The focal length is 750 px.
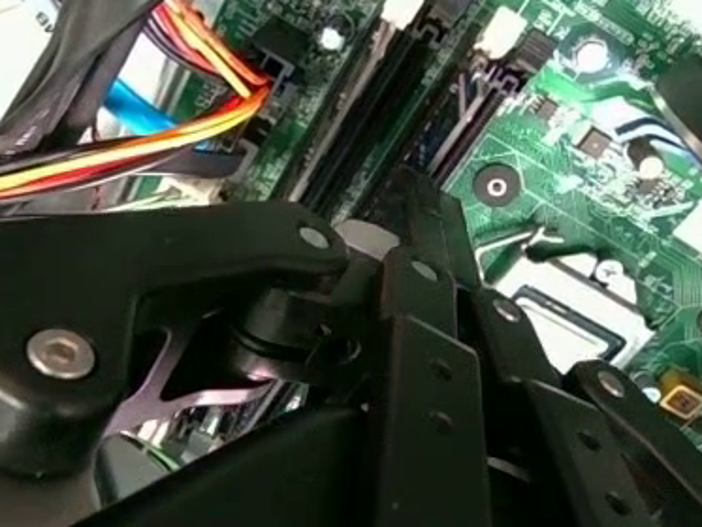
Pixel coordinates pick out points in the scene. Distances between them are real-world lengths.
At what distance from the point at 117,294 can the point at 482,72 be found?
0.347 feet

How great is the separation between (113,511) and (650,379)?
0.181m

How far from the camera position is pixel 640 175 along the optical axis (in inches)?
7.18

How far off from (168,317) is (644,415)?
7.6cm

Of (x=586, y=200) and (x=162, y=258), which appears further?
(x=586, y=200)

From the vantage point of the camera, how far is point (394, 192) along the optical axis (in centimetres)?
16.5

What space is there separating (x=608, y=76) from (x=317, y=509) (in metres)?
0.136

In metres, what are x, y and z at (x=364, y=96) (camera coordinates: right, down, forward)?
(0.003, -0.038, 0.173)

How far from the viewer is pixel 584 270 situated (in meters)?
0.198

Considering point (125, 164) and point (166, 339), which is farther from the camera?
point (125, 164)

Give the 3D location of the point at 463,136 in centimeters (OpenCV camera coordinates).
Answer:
(2.7, -3.0, 17.9)

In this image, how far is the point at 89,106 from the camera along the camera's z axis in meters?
0.143

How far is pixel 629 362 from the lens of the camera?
214 mm

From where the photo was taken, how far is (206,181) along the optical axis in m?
0.179

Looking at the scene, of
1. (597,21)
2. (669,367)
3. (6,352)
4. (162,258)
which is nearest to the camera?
(6,352)

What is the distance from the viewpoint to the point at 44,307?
0.079 meters

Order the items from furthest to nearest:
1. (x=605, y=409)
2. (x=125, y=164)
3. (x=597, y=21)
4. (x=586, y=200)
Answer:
(x=586, y=200) > (x=597, y=21) > (x=125, y=164) > (x=605, y=409)

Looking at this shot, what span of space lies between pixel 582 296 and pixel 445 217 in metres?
0.062

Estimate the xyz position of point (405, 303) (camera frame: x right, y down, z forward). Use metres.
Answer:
(0.008, 0.006, 0.112)

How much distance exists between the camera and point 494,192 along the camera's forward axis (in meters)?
0.192

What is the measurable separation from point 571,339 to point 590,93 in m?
0.069

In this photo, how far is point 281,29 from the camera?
0.572ft
